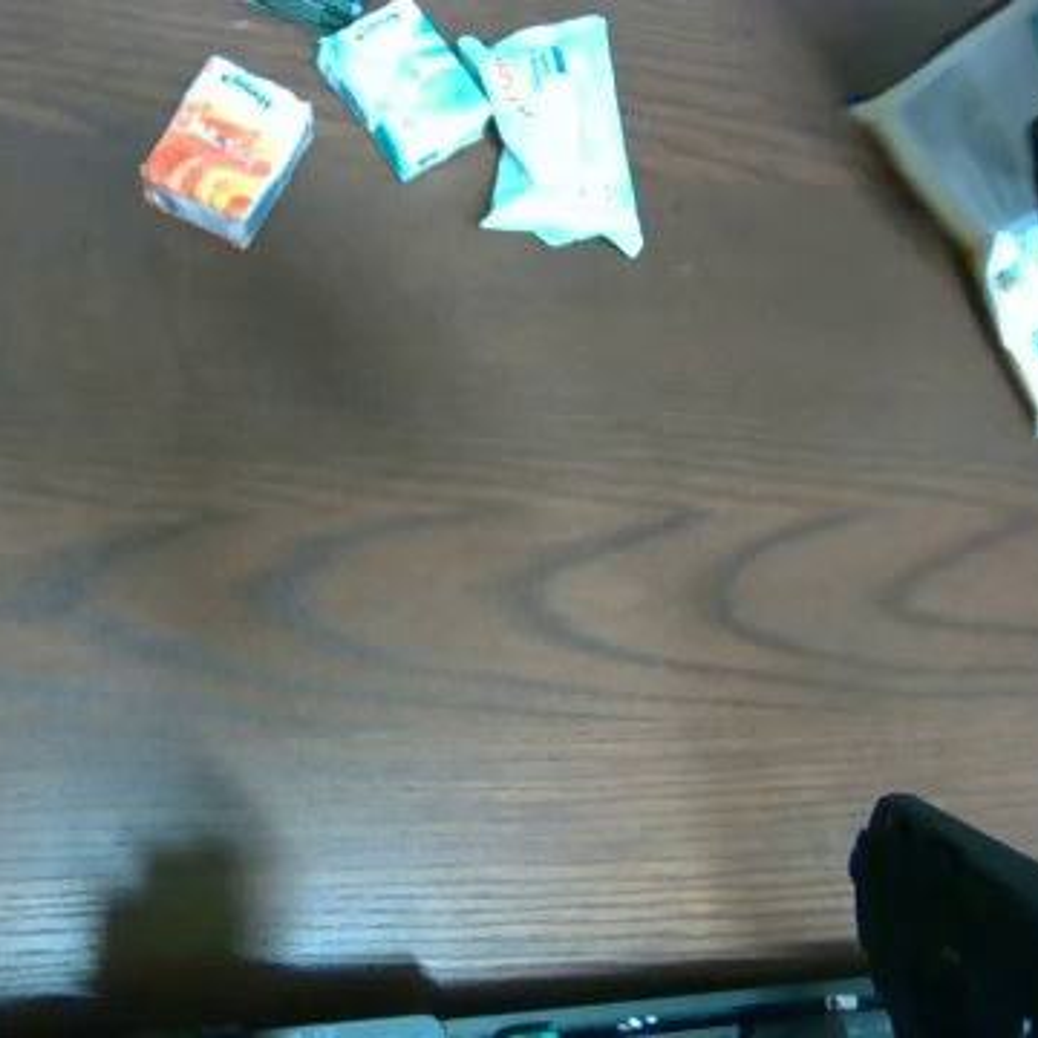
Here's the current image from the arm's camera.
Width-wise, the orange box @ (243, 128) comes in at 2.2 inches.
The camera's distance to the orange box @ (243, 128) comes out to 16.6 inches.
